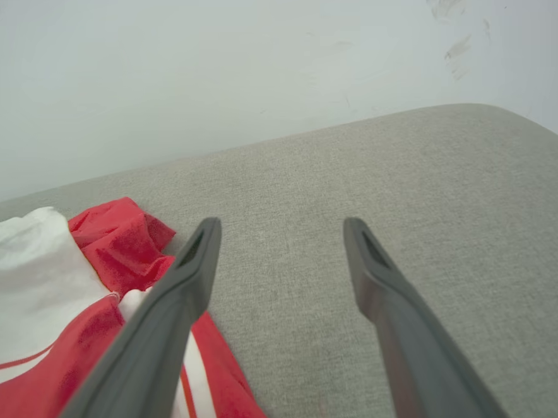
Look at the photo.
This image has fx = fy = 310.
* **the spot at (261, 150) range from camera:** 416 millimetres
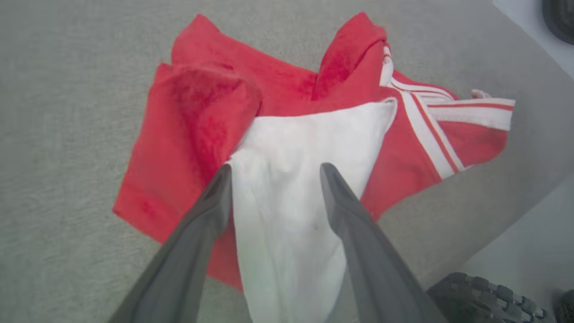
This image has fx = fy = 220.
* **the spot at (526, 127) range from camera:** 248 millimetres
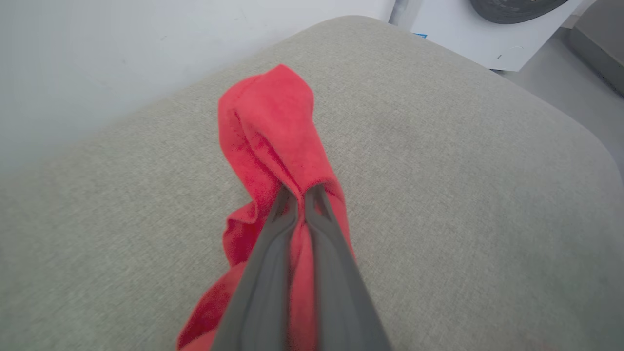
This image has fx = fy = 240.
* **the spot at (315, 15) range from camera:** 590 millimetres
